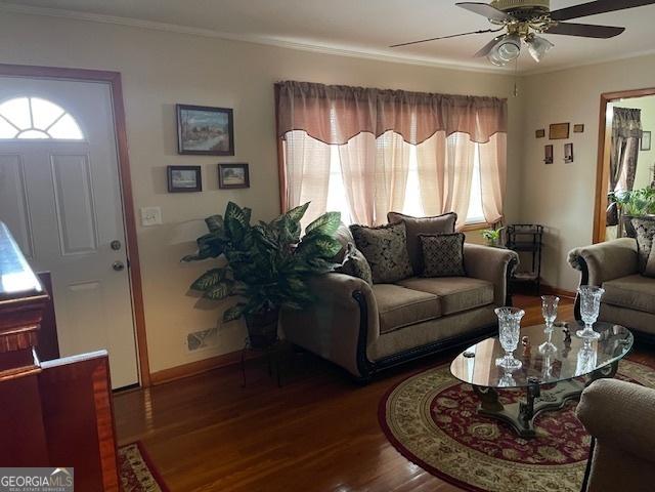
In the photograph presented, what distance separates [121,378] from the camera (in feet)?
10.9

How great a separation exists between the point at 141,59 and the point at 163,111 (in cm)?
34

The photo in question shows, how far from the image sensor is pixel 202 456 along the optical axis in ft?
8.21

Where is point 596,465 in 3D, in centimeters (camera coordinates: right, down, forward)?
(87, 71, 157)

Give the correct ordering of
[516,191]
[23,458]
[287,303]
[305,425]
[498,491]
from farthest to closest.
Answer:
[516,191]
[287,303]
[305,425]
[498,491]
[23,458]

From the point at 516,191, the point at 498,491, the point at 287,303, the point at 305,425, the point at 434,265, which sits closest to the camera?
the point at 498,491

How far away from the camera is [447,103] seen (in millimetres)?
4746

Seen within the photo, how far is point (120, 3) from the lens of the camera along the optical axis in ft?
9.07

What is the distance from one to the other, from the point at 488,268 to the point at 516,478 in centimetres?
203

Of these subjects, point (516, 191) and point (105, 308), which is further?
point (516, 191)

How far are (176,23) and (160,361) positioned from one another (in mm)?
2292

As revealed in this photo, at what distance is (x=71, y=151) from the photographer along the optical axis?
2986mm

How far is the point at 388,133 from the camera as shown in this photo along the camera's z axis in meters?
4.38

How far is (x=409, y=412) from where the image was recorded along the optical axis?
113 inches

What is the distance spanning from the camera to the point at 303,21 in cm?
320

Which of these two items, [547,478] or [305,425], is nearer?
[547,478]

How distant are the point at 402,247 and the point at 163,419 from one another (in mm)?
2229

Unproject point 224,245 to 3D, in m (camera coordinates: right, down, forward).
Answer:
(-0.70, 0.00, 3.32)

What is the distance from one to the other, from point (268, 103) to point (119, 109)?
3.61 feet

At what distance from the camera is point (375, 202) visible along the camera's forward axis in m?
4.35

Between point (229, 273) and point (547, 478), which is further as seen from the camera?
point (229, 273)

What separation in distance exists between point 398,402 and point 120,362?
6.14 ft

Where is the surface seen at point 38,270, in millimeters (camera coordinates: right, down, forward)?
(-1757, 146, 2953)
